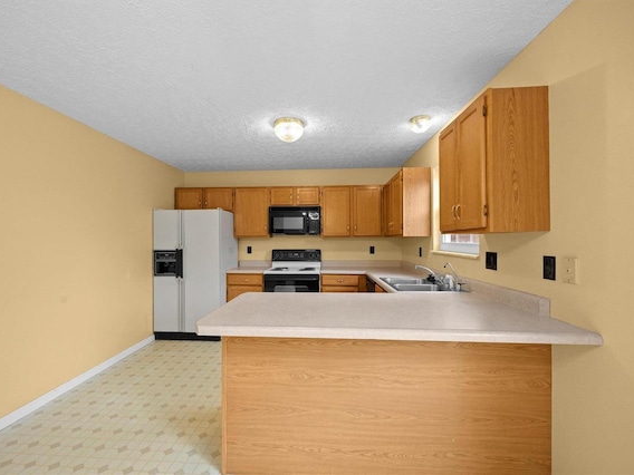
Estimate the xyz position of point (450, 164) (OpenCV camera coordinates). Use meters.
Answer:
(0.84, -0.46, 1.88)

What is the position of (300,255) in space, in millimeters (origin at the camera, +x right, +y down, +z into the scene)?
(-257, 281, 4514)

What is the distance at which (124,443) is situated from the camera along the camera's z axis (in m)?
1.83

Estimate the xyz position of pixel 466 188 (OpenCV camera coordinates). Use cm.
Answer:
(84, -27, 168)

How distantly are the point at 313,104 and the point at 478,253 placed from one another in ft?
5.73

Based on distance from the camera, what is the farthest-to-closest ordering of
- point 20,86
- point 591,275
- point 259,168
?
point 259,168 → point 20,86 → point 591,275

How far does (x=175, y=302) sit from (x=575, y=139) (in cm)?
402

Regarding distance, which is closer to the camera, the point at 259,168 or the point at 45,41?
the point at 45,41

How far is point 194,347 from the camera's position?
3513mm

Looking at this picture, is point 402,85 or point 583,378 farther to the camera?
point 402,85

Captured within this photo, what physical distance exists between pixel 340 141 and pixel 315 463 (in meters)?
2.82

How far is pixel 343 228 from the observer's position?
430 centimetres

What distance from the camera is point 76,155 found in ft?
8.55

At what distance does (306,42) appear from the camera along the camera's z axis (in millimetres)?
1582

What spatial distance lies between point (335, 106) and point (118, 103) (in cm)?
171

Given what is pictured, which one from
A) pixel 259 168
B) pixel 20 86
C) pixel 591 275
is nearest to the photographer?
pixel 591 275

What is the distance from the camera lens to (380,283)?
300cm

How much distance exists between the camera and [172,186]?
4.28m

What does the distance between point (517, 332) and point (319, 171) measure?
3638 millimetres

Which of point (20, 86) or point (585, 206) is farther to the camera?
point (20, 86)

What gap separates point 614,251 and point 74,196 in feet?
12.0

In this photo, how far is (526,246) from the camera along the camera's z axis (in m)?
1.66

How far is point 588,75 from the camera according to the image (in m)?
1.26
